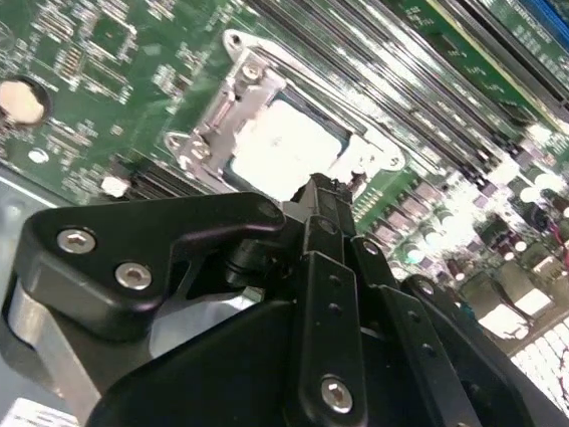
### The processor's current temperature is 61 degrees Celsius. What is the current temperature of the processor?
61 degrees Celsius.

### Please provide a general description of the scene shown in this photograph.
A black robotic gripper extends over a green computer motherboard. A processor sits in a metal-framed socket near the centre, with long parallel memory slots beside it. Various small electronic components are spread across the board, and parts of it are brightly lit.

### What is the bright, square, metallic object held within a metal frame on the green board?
It is a computer processor seated in its socket.

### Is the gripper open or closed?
The gripper appears to be closed, with its fingertips brought together.

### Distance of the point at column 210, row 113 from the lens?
Around 18.5 centimetres

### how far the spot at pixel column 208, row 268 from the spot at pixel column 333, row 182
Around 7.0 centimetres

